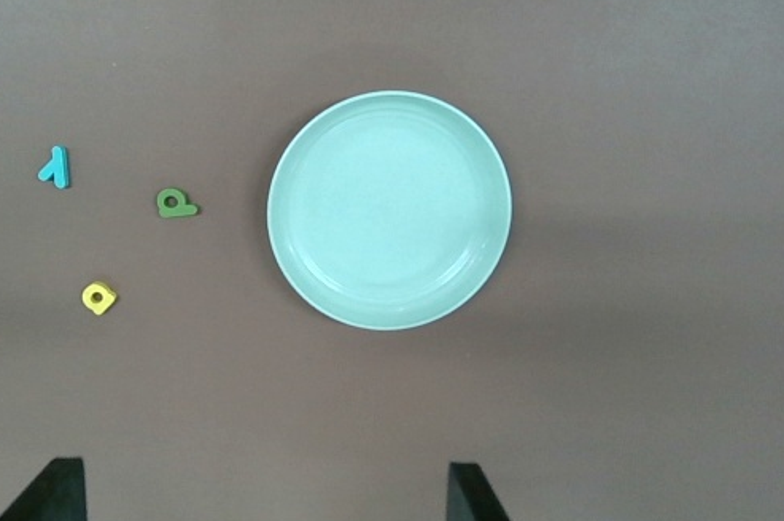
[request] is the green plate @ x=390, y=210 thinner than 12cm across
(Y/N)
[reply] N
